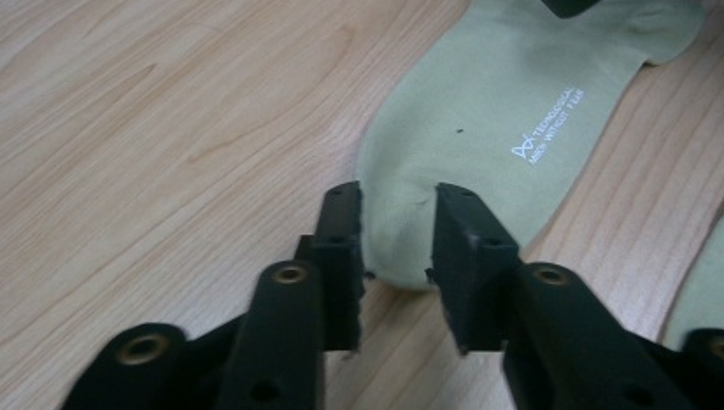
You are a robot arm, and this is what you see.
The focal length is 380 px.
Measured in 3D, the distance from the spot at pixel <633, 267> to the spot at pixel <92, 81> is 0.238m.
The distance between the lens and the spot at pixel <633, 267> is 0.126m.
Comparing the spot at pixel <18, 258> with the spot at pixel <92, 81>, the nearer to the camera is the spot at pixel <18, 258>.
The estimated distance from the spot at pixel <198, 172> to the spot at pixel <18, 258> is 0.071m.
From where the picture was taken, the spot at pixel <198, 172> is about 0.152m away.
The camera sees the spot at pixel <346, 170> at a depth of 0.148m.
